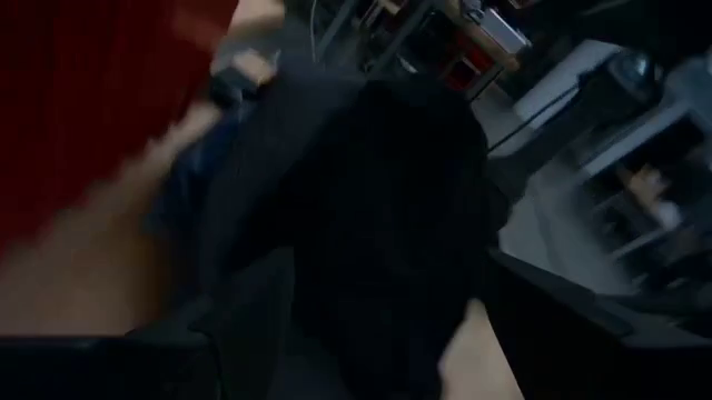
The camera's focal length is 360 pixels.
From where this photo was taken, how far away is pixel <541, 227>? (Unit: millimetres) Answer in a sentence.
Relative to the camera, pixel <541, 227> sits at a depth of 3727 mm.
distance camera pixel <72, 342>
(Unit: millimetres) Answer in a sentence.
From the lens, pixel <72, 342> is about 35 mm away.
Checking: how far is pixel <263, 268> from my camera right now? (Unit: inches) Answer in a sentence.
From where the picture was taken, pixel <263, 268> is about 3.5 in away.
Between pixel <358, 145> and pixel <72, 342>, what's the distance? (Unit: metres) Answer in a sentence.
The actual distance between pixel <358, 145> and pixel <72, 342> is close to 0.218 m.
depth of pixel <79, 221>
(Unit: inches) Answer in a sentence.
Pixel <79, 221> is at a depth of 10.8 in.
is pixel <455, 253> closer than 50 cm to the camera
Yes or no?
yes
